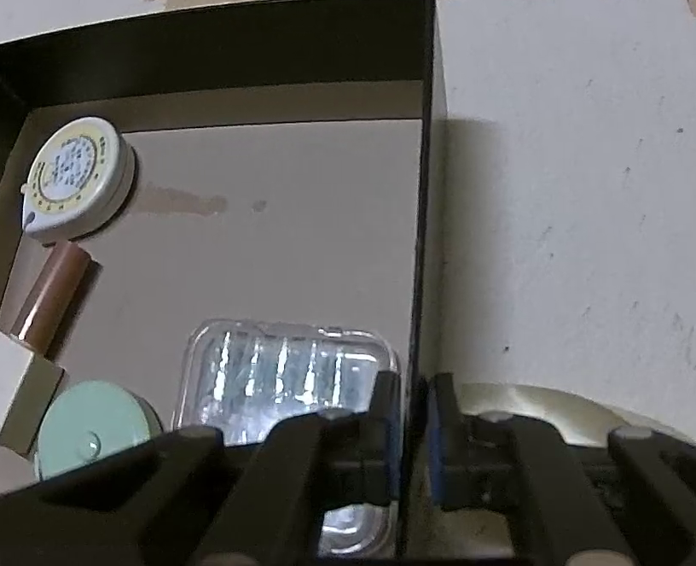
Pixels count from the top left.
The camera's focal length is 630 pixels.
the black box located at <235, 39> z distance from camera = 22.4 centimetres
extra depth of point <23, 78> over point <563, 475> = 17.6 centimetres
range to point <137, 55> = 23.7 centimetres
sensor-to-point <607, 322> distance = 20.9 centimetres
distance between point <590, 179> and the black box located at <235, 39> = 14.7 centimetres
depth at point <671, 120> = 23.4 centimetres
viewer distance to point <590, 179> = 23.1 centimetres
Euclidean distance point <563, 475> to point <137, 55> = 22.9 centimetres
